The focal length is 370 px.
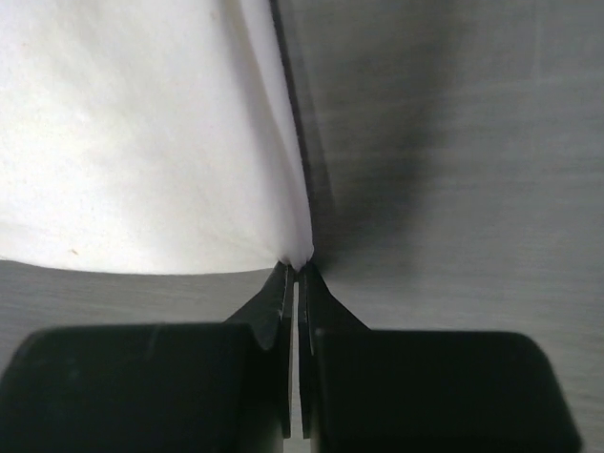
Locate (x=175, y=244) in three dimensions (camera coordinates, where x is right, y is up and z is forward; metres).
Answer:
(-0.053, -0.008, 0.156)

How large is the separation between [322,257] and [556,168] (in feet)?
0.268

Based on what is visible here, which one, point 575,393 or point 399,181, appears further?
point 575,393

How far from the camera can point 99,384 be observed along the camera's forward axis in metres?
0.032

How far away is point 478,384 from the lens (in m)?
0.032

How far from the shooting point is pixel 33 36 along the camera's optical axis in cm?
11.8

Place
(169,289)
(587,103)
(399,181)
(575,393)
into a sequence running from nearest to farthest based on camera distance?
1. (587,103)
2. (399,181)
3. (575,393)
4. (169,289)

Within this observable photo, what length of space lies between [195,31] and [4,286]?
249 millimetres

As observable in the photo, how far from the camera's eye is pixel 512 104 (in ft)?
0.319

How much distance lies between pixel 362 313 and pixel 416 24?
0.355 ft

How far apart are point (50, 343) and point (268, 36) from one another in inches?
3.67

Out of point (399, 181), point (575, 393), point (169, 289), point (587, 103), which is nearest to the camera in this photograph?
point (587, 103)

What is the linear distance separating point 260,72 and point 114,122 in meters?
0.058

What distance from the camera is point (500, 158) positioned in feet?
0.346

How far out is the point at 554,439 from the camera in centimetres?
3.0

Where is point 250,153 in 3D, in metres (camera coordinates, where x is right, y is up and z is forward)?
(-0.017, 0.024, 0.120)

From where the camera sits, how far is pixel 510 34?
0.293 feet

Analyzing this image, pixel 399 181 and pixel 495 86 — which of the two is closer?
pixel 495 86

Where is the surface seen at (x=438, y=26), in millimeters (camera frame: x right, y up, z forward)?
(34, 51, 93)

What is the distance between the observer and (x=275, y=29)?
0.348ft

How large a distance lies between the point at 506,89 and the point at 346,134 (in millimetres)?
45

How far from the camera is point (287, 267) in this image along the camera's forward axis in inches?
5.33

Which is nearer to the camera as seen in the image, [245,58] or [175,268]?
[245,58]
